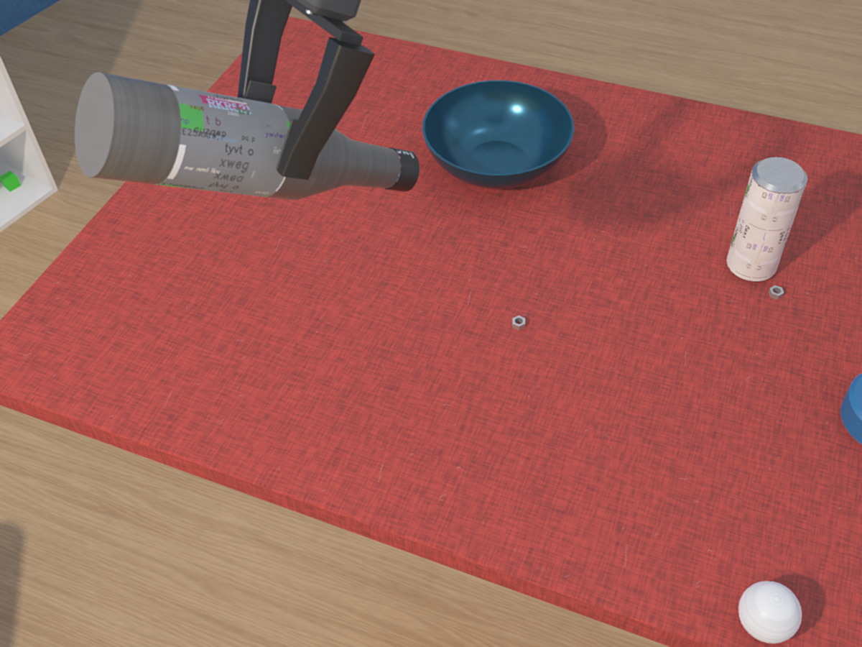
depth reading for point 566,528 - 34 inches
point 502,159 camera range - 46 inches
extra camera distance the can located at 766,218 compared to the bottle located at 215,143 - 15 inches
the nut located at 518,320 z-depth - 40 inches
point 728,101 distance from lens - 108 inches
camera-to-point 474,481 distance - 35 inches
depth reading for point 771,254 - 39 inches
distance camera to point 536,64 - 114 inches
